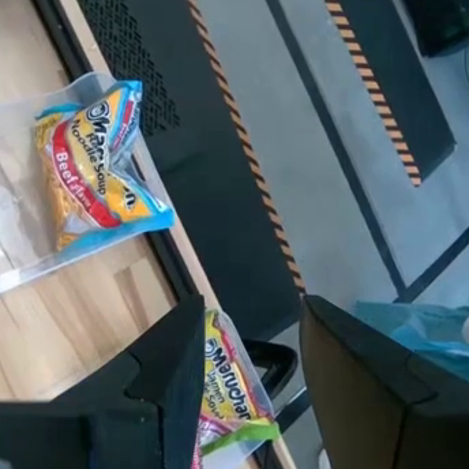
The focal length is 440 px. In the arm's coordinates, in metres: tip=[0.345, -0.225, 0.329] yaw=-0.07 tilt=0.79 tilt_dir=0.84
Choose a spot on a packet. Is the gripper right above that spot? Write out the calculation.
Packet: at (105, 207)
Where the gripper would land: (25, 332)
Offset right in the image: about 0.040 m
Offset up in the image: about 0.101 m
Image right, in the arm's axes = (cos(yaw), sin(yaw)) = (cos(-0.07), sin(-0.07)) = (0.998, -0.070)
Image up, in the arm's axes = (-sin(yaw), cos(yaw)) = (0.070, 0.998)
Move = offset right * image right + offset up * image up = 0.040 * (0.998, -0.070) + 0.101 * (0.070, 0.998) = (0.047, 0.098) m
Target = tip + move = (0.345, -0.225) + (0.047, 0.098) = (0.392, -0.127) m
Length of the move = sqrt(0.047^2 + 0.098^2) = 0.109 m
Lined up (within 0.02 m)? 0.109 >= 0.02, so no
